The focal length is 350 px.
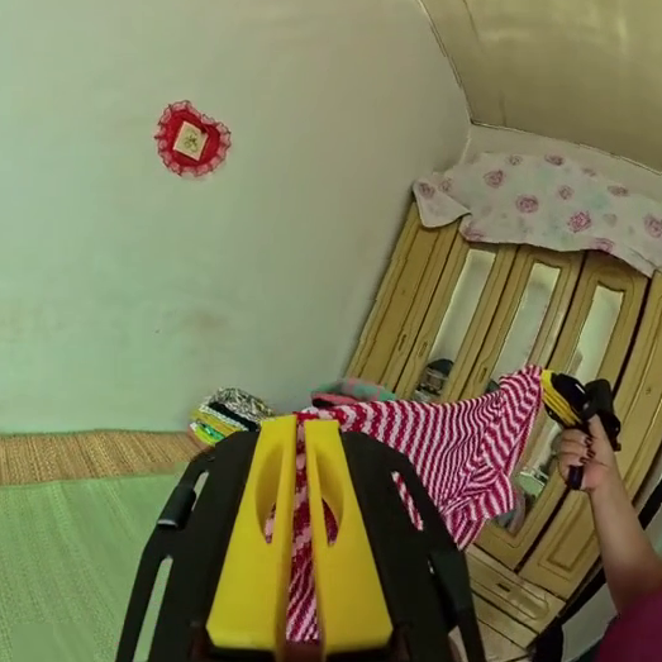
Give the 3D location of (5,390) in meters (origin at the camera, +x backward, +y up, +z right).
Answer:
(-0.865, -0.117, -1.077)

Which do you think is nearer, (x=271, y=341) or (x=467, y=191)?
(x=271, y=341)

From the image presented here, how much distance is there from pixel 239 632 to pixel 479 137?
3.95 metres

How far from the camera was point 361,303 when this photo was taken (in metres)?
2.51

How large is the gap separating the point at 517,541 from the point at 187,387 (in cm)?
207.6

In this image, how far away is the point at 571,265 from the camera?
1949 mm

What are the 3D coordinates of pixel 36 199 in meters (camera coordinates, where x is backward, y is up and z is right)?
(-0.854, 0.478, -0.875)

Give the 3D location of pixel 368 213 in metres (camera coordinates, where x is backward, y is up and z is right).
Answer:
(-2.256, 0.755, 0.242)

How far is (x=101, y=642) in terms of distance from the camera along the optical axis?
40.0cm

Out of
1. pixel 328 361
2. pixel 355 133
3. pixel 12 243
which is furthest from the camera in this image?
pixel 328 361

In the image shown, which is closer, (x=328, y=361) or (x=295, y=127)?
(x=295, y=127)

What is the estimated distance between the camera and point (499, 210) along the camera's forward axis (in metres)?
2.17

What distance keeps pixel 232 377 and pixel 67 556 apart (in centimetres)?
120.8

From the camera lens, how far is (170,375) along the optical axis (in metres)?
1.43

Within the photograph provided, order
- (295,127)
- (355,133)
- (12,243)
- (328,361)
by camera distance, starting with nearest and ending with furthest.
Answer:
(12,243) → (295,127) → (355,133) → (328,361)

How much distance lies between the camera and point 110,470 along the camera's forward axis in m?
0.99

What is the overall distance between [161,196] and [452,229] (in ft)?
5.99

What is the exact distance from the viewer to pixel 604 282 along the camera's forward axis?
181.9cm

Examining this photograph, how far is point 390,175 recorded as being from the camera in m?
2.33

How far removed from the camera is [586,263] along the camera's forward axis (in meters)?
1.90

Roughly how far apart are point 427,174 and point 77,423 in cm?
279.8

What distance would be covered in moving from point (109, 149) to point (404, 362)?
1984 mm
